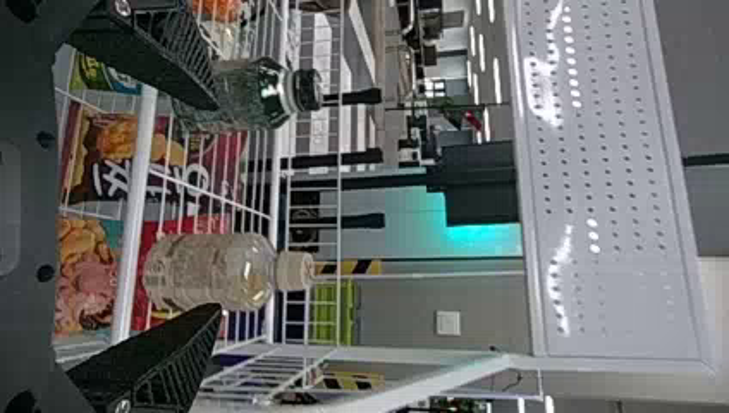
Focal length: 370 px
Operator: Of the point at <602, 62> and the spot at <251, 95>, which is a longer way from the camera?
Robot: the point at <602, 62>
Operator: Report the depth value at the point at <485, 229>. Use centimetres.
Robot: 201.8 cm
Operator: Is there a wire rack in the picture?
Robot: Yes, there is a white wire rack.
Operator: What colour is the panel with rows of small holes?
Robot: White
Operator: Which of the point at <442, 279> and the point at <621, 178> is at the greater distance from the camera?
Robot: the point at <442, 279>
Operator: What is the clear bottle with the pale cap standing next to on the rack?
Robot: Colourful snack packets
